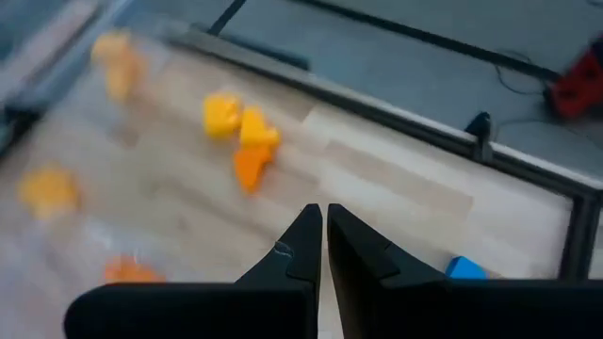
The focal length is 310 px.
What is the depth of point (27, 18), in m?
0.669
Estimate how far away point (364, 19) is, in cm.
172.9
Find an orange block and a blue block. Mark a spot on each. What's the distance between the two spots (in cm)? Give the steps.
Orange block: pixel (252, 156), depth ≈ 45.7 cm
Blue block: pixel (464, 268), depth ≈ 36.5 cm
Difference in the image plane ≈ 30.2 cm
Depth difference = 45.7 - 36.5 = 9.2 cm
Total distance = √(difference in the image plane² + depth difference²) = √(30.2² + 9.2²) = 31.6 cm
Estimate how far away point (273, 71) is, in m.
0.541
